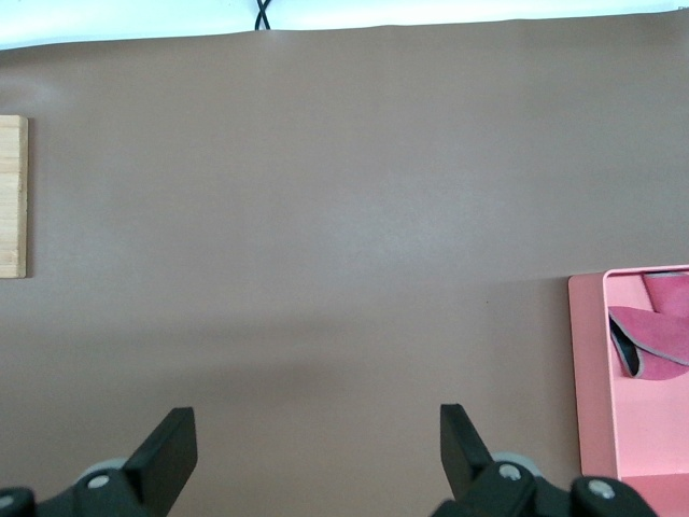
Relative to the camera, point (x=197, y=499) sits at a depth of 0.601 m.
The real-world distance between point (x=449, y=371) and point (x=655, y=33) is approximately 0.590 m.
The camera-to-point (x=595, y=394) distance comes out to 0.548 m.
